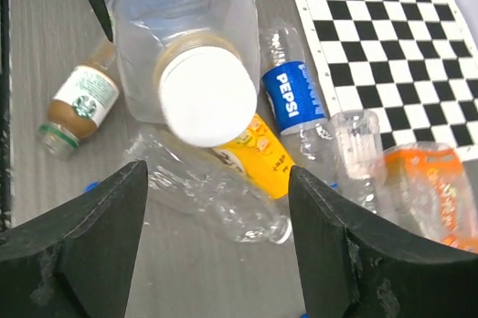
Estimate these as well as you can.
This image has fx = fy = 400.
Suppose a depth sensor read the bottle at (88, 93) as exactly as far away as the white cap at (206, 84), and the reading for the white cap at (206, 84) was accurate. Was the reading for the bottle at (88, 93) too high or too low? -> Too low.
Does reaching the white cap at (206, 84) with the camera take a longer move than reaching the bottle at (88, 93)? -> No.
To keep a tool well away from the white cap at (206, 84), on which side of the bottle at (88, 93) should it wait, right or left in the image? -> Left.
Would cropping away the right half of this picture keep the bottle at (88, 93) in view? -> Yes.
